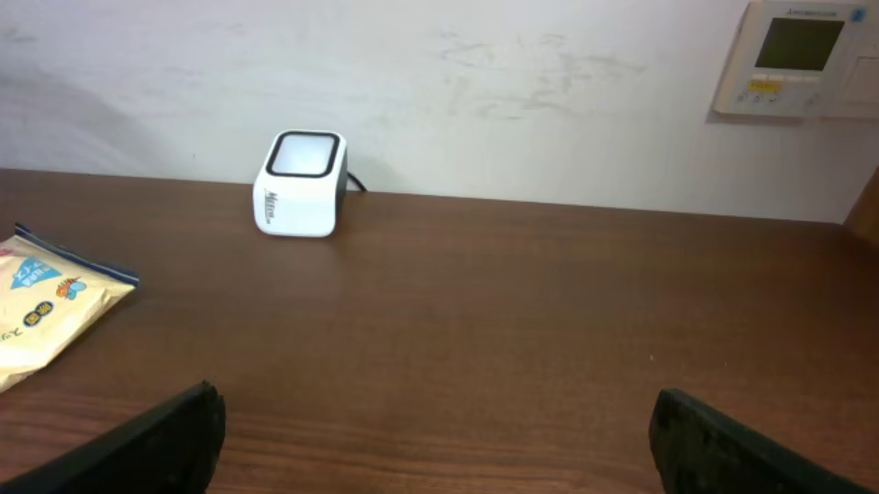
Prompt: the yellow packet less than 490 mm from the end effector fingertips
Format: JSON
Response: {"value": true}

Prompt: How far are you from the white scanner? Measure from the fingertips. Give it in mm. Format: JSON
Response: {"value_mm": 423}

